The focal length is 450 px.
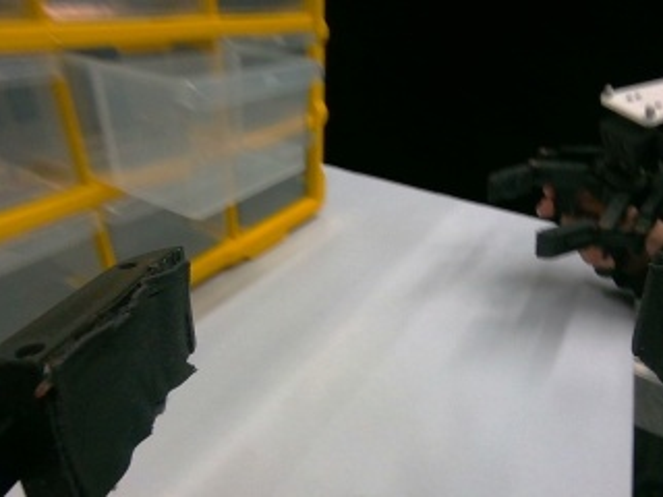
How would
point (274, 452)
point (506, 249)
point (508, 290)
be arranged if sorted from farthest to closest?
point (506, 249), point (508, 290), point (274, 452)

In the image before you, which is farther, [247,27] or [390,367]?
[247,27]

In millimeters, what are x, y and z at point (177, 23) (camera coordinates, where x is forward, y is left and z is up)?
(320, 106, 156)

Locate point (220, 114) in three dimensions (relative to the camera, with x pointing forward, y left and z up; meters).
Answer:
(0.262, 0.062, 0.076)

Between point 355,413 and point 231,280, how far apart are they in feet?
0.609

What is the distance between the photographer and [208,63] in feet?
1.072

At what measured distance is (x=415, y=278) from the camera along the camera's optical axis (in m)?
0.435

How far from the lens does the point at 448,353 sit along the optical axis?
0.347 m

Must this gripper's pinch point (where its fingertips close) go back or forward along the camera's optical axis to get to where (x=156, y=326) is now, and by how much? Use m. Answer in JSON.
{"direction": "back", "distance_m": 0.032}

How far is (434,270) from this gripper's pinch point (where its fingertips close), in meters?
0.346

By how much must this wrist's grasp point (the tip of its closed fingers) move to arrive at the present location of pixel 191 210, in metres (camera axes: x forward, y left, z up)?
(0.164, 0.102, 0.030)

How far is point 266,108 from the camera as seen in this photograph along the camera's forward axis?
29.6 cm

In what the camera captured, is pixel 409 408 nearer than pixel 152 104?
No

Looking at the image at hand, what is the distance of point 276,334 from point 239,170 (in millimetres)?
140

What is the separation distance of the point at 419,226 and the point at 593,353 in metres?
0.237

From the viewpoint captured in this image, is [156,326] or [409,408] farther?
[409,408]

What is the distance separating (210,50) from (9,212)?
17.8cm

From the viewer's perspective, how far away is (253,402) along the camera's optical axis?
30.8cm

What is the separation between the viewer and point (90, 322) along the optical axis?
6.8 cm

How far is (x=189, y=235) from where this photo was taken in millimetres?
399

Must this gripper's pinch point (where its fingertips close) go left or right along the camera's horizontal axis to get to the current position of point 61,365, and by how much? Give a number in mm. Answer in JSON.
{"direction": "left", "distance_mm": 53}

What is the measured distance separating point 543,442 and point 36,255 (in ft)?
1.103

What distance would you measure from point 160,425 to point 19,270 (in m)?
0.129

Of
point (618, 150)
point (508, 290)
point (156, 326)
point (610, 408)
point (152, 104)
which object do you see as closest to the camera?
point (156, 326)

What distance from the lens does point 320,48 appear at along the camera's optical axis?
0.449 meters

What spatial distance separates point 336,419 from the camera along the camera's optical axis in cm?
29.6

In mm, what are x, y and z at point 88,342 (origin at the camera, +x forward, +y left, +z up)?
(64, 33, -13)
